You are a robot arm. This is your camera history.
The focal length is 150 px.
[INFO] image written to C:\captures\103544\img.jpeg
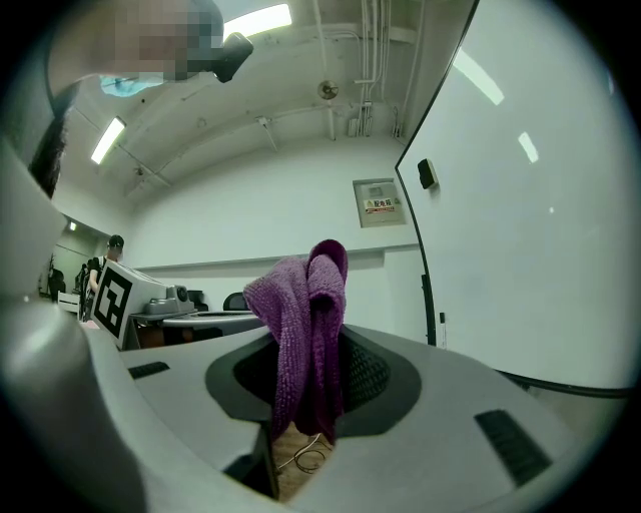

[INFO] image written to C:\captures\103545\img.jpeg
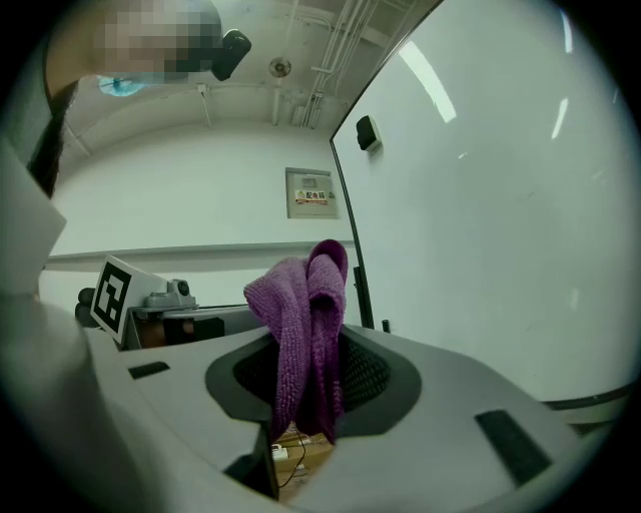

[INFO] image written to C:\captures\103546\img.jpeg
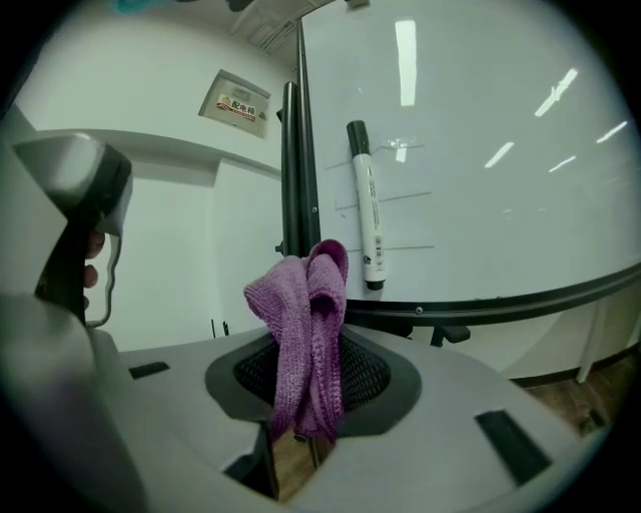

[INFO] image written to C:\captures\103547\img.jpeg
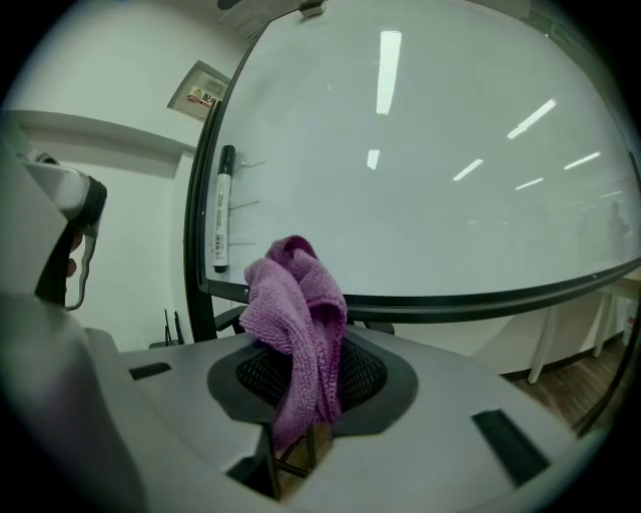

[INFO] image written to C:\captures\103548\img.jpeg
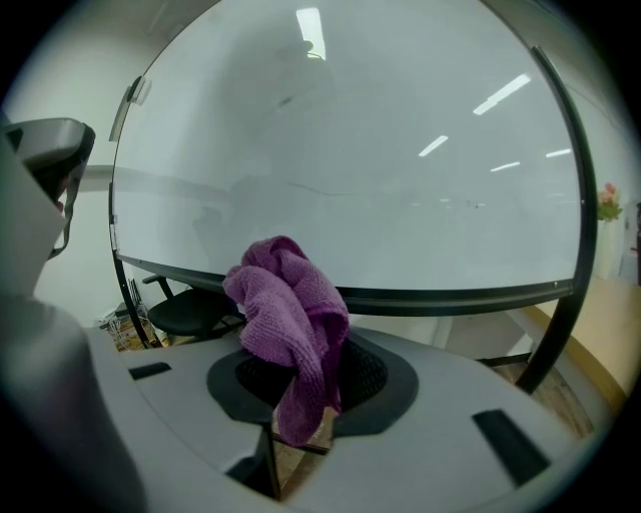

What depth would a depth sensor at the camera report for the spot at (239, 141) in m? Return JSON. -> {"value_m": 0.40}
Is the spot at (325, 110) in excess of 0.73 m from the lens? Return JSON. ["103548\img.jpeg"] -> {"value": false}
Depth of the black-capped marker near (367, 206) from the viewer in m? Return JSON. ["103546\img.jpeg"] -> {"value_m": 0.11}
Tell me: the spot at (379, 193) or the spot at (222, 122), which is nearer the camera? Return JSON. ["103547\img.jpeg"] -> {"value": "spot at (379, 193)"}
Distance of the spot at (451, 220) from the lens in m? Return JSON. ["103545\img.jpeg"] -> {"value_m": 0.22}
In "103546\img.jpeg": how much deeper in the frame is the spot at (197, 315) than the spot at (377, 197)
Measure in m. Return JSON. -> {"value_m": 0.55}
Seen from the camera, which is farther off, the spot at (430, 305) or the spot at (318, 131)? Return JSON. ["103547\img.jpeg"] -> {"value": "spot at (318, 131)"}
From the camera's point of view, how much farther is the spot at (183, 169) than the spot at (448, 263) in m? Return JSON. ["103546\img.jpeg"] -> {"value_m": 0.53}
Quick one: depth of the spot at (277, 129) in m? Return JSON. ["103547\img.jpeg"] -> {"value_m": 0.13}
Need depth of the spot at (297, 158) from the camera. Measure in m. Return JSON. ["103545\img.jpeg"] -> {"value_m": 1.41}
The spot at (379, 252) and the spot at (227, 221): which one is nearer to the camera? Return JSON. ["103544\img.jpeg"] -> {"value": "spot at (379, 252)"}
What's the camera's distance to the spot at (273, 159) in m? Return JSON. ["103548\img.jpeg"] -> {"value_m": 0.39}
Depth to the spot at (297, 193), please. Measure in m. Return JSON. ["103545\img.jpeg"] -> {"value_m": 1.30}
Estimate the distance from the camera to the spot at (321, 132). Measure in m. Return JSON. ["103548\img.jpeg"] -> {"value_m": 0.34}
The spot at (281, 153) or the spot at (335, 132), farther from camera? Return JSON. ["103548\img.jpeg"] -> {"value": "spot at (281, 153)"}
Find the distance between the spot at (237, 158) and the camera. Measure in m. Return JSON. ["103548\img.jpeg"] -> {"value_m": 0.41}
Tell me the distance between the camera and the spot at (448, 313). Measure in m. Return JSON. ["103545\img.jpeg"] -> {"value_m": 0.21}
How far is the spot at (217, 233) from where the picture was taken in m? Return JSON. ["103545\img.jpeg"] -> {"value_m": 0.99}
